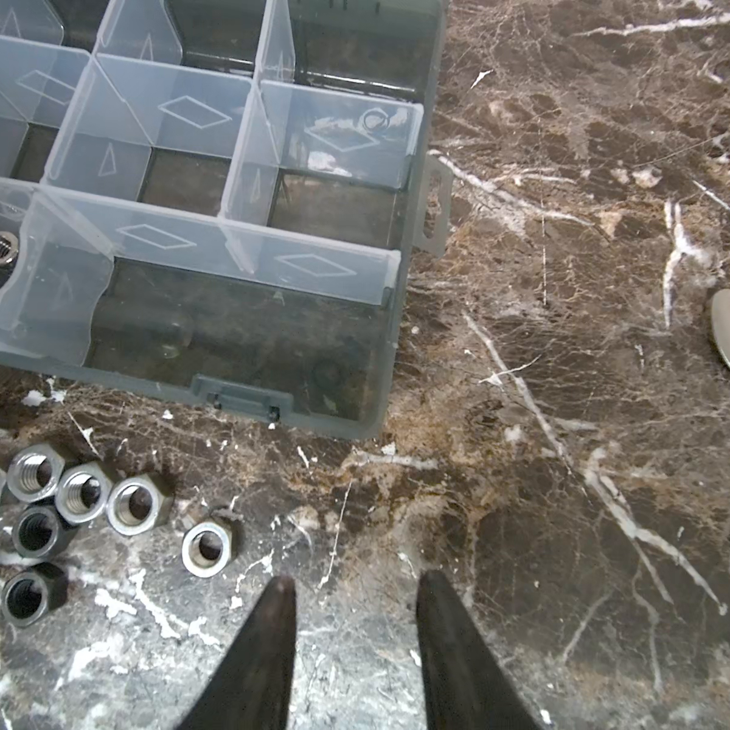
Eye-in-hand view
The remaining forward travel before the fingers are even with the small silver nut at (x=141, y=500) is 8.4 cm.
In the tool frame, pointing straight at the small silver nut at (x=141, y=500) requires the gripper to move down.
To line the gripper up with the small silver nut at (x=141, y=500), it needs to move 10.0 cm to the left.
